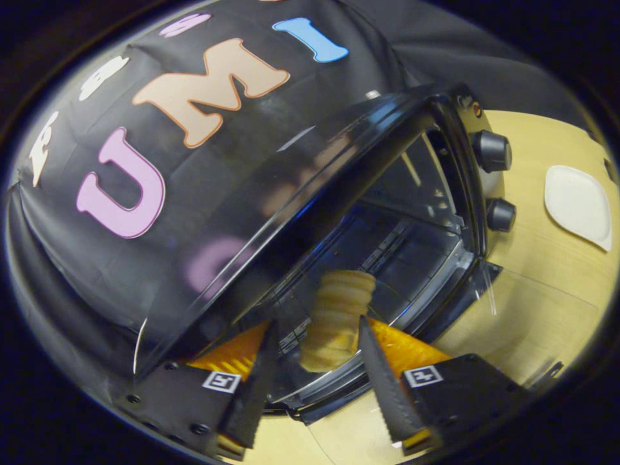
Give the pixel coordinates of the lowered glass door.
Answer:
[346, 380]

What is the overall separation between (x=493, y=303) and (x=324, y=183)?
0.208m

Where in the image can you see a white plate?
[579, 205]

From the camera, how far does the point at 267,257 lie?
0.230 ft

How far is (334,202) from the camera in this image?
7.3 centimetres

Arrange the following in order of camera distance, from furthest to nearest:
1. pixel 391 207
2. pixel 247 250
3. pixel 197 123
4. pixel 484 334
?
pixel 197 123, pixel 391 207, pixel 484 334, pixel 247 250

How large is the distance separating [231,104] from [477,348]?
2.238ft

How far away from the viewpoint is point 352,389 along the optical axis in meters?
0.135

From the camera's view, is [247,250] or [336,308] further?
[336,308]

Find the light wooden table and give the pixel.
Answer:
(546, 303)

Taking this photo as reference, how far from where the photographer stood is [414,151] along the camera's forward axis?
0.128m

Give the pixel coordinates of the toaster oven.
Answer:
(352, 212)

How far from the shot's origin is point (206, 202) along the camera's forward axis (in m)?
0.505

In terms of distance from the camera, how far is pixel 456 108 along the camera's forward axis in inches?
2.90

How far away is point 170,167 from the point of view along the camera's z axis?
17.03 inches

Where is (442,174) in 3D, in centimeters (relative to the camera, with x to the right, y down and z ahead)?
(9.3, -4.9, 12.3)

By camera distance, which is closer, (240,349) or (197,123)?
(240,349)

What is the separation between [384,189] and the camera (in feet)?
0.698

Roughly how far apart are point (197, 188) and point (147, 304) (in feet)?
1.586

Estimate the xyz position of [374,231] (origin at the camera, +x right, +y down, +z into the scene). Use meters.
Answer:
(0.087, -0.002, 0.276)

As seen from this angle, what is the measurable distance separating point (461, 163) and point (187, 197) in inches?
22.19
